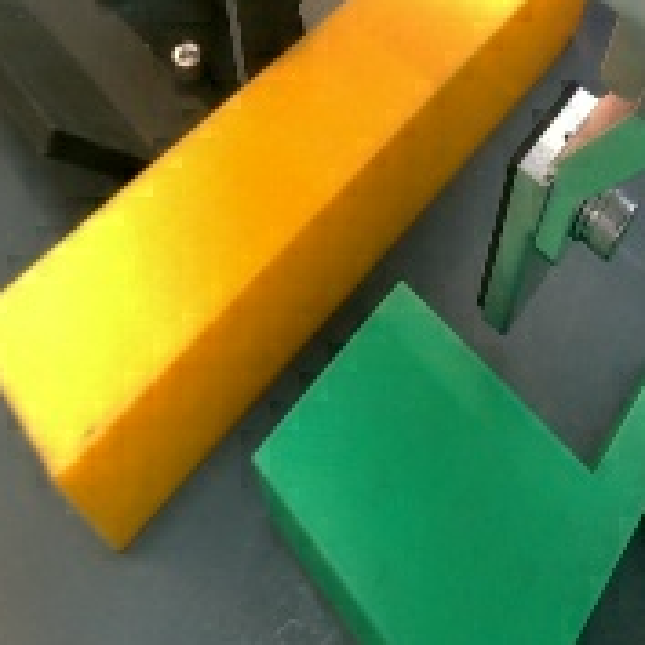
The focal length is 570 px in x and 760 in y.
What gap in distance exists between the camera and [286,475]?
0.370ft

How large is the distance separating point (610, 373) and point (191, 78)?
0.147 m

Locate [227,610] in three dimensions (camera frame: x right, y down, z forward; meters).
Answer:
(-0.021, 0.049, 0.132)

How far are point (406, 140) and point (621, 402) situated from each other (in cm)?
7.7

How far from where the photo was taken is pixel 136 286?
0.124m

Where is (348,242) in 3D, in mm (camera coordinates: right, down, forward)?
(7, -16, 147)

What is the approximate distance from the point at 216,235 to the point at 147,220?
0.65 inches

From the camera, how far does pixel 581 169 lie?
0.292 ft

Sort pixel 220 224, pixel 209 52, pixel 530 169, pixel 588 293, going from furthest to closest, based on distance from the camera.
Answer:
pixel 209 52 > pixel 588 293 > pixel 220 224 > pixel 530 169

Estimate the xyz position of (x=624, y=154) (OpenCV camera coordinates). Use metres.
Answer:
(0.045, -0.019, 0.082)

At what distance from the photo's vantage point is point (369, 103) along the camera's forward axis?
14.2 cm

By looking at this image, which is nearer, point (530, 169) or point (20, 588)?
point (530, 169)

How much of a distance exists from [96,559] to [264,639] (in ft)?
0.140

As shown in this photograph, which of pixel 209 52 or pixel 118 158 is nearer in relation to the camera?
pixel 118 158

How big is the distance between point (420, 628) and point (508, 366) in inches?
2.73

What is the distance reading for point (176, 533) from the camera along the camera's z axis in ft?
0.458

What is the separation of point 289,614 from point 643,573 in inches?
3.23

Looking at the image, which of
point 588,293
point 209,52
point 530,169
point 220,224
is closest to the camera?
point 530,169

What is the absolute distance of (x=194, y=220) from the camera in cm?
13.0

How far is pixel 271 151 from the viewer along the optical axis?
0.137m

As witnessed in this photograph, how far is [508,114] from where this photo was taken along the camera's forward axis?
0.623 feet

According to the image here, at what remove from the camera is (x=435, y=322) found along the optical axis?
0.125 meters

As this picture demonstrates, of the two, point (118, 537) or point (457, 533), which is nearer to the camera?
point (457, 533)
